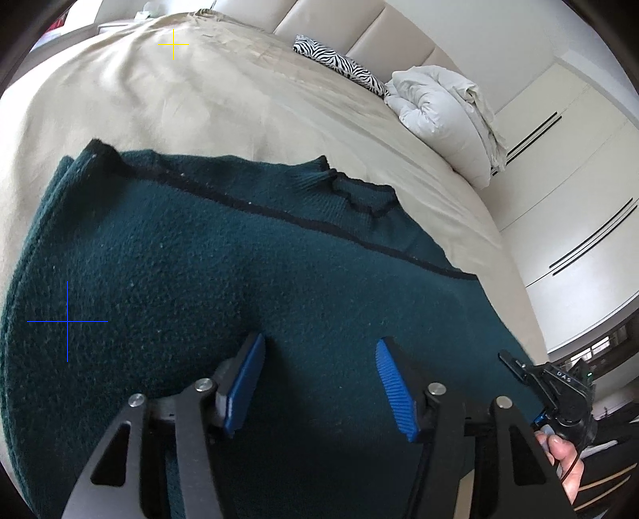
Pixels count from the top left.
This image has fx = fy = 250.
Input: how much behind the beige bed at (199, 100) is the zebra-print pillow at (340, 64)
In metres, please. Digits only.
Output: 0.686
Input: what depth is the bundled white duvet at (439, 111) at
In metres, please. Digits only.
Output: 0.722
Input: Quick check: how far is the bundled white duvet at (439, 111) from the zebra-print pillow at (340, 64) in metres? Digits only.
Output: 0.568
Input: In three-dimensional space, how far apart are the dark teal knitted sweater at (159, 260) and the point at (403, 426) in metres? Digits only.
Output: 0.118
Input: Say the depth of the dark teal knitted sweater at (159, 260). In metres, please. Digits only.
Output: 0.093
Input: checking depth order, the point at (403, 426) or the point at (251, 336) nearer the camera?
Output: point at (403, 426)
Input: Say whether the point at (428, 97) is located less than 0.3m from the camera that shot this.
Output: nope
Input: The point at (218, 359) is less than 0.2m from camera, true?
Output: yep
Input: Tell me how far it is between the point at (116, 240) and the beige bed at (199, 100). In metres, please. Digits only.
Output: 0.209
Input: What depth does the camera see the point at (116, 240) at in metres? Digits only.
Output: 0.082
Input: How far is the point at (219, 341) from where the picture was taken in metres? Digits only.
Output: 0.100
